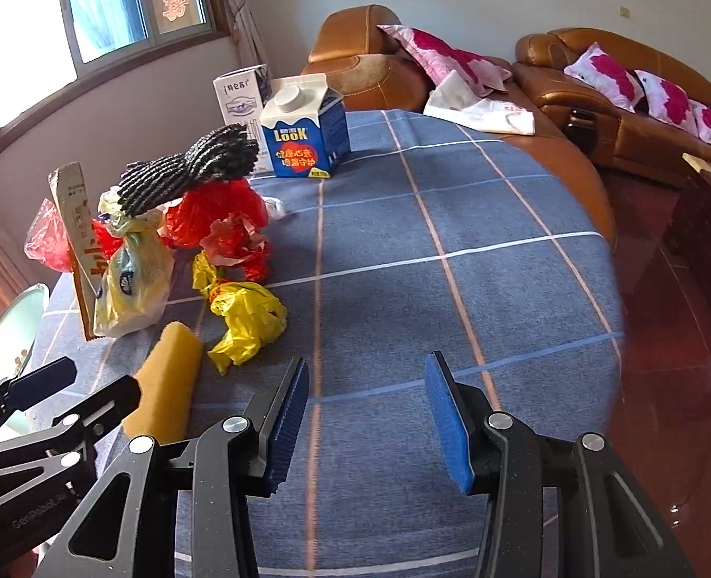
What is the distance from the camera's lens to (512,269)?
202mm

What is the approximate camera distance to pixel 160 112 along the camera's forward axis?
4.447 ft

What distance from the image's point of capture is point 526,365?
0.152 meters

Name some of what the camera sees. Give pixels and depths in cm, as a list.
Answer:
- blue milk carton (306, 135): 30.5 cm
- white box (240, 93): 29.4 cm

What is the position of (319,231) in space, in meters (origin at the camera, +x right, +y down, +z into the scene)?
(-0.030, -0.048, 0.268)

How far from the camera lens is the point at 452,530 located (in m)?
0.104

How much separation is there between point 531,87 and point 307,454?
6.220 feet

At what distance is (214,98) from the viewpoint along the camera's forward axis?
5.735 feet

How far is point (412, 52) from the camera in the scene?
1.058 metres

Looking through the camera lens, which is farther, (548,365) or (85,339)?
(85,339)

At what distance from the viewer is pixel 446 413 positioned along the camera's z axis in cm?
8.4

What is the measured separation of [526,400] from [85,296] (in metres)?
0.312

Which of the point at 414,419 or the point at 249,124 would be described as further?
the point at 249,124

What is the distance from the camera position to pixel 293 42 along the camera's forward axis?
6.377ft

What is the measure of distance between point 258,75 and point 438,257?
26.8 cm

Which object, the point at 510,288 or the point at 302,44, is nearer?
the point at 510,288

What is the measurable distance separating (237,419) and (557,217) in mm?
266

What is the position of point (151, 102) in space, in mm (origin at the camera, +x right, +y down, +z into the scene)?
(-1092, -977, 1271)
